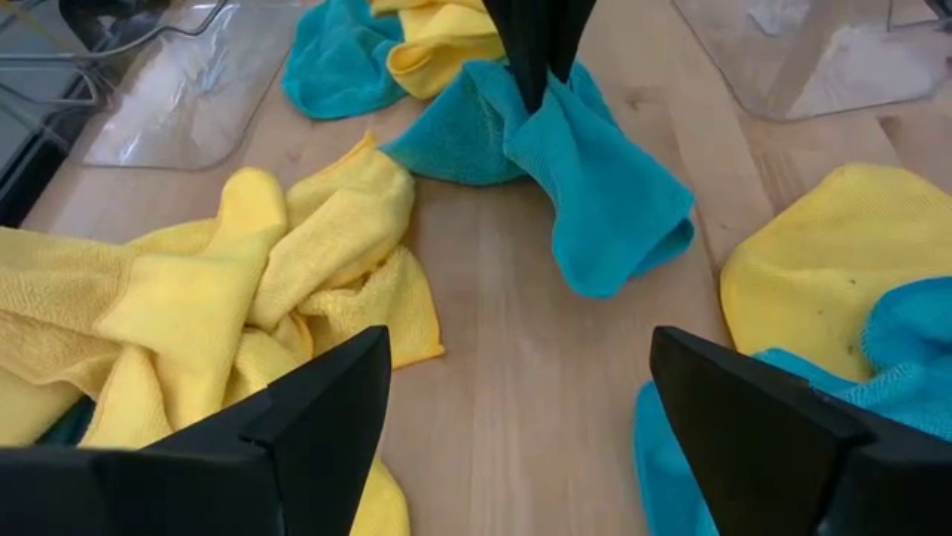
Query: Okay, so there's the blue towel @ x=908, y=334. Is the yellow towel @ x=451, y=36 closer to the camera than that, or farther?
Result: farther
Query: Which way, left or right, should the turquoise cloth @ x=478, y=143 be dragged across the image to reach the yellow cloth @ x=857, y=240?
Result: right
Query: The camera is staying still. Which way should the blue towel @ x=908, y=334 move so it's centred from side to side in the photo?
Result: left
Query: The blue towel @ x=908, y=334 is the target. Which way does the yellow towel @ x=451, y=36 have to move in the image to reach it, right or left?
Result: right
